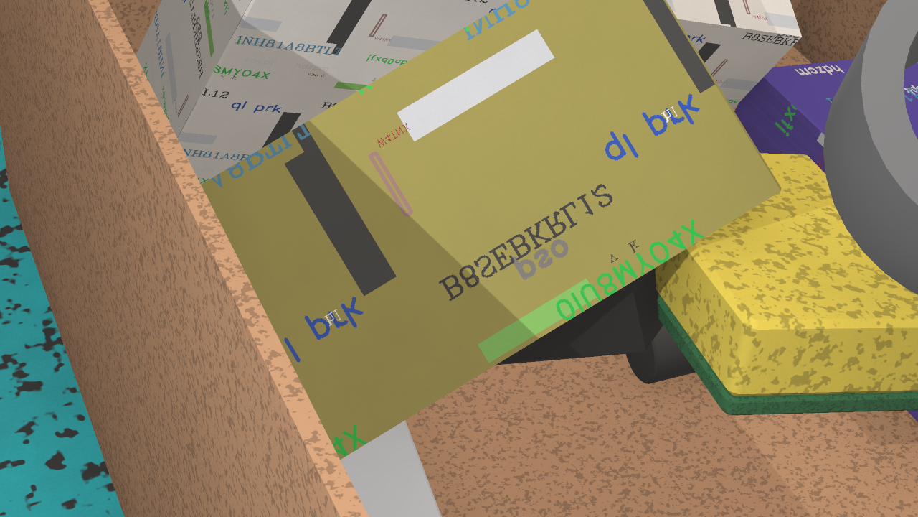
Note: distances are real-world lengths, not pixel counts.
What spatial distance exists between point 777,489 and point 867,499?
3.2cm

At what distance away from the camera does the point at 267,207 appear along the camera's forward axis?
52.4 centimetres

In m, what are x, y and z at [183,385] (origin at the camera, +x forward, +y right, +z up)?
(0.442, -0.069, -0.032)

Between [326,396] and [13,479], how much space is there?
6.63 inches

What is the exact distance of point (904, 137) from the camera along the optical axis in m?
0.490

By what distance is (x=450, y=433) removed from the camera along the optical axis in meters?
0.652

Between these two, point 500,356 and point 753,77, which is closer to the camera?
point 500,356

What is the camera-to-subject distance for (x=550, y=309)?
1.721 ft

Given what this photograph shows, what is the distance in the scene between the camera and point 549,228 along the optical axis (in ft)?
1.726

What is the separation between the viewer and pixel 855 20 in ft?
2.750

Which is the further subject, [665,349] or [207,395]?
[665,349]

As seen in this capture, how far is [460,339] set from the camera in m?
0.523

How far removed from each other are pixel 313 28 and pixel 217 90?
0.045m

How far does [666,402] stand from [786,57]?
28.0 cm

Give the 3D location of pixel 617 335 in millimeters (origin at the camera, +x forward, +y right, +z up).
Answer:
(542, 49, -24)

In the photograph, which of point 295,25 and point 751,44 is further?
point 751,44

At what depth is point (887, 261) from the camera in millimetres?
520
